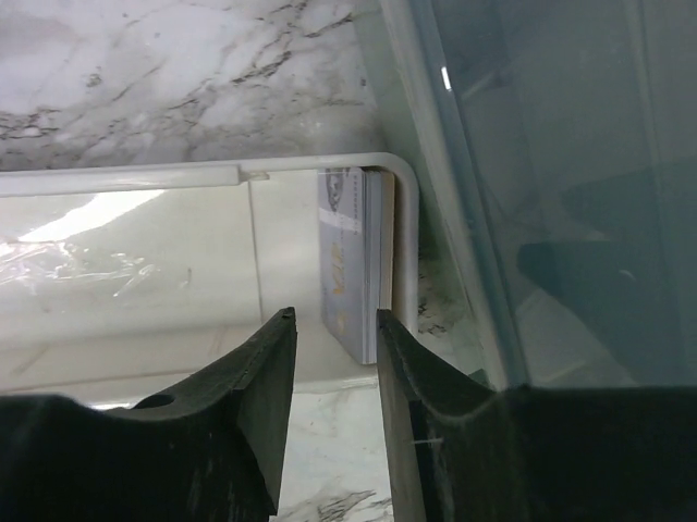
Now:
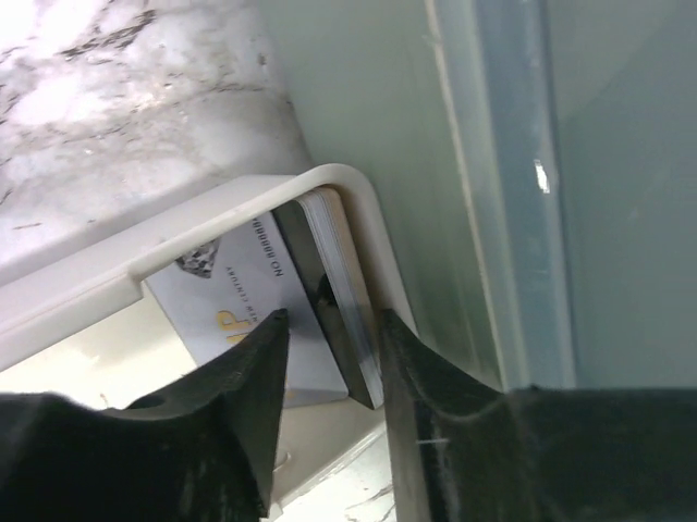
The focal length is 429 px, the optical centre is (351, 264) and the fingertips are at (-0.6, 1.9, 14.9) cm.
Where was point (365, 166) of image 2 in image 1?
[415, 165]
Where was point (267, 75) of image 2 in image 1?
[367, 93]
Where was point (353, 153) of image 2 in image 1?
[411, 154]
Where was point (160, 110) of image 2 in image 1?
[288, 118]
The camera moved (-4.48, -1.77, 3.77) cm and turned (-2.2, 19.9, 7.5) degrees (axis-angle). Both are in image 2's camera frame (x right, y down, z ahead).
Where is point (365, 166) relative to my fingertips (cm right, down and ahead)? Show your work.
In image 1: (415, 165)
Lens distortion: small
Corrected for the turn = (415, 165) rotated by (2.2, -19.9, -7.5) degrees = (250, 148)
Parallax in x = 250 - 365 = -115 px
Pixels from centre = 250 - 351 = -101 px
Depth = (focal length × move right - pixels from centre × move ahead) / parallax = (429 × (-4.48) - (-101) × 3.77) / (-115) = (-1921.92 - (-380.77)) / (-115) = -1541.15 / (-115) = 13.4 cm
Right of the camera = (x - centre x) × depth / focal length = (365 - 351) × 13.4 / 429 = 0.4 cm
Down from the camera = (y - centre y) × depth / focal length = (166 - 264) × 13.4 / 429 = -3.1 cm
Offset = (right, down, depth) - fingertips = (0.4, -3.1, 13.4) - (-0.6, 1.9, 14.9) = (1.0, -5.0, -1.5) cm
If I closed now, would that point be between the fingertips? no
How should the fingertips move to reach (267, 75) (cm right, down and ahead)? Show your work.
In image 1: (367, 93)
Lens distortion: small
Corrected for the turn = (367, 93) rotated by (2.2, -19.9, -7.5) degrees = (187, 72)
Parallax in x = 187 - 267 = -80 px
Pixels from centre = 187 - 351 = -164 px
Depth = (focal length × move right - pixels from centre × move ahead) / parallax = (429 × (-4.48) - (-164) × 3.77) / (-80) = (-1921.92 - (-618.28)) / (-80) = -1303.64 / (-80) = 16.3 cm
Right of the camera = (x - centre x) × depth / focal length = (267 - 351) × 16.3 / 429 = -3.2 cm
Down from the camera = (y - centre y) × depth / focal length = (75 - 264) × 16.3 / 429 = -7.2 cm
Offset = (right, down, depth) - fingertips = (-3.2, -7.2, 16.3) - (-0.6, 1.9, 14.9) = (-2.6, -9.1, 1.4) cm
If I closed now, would that point be between the fingertips? no
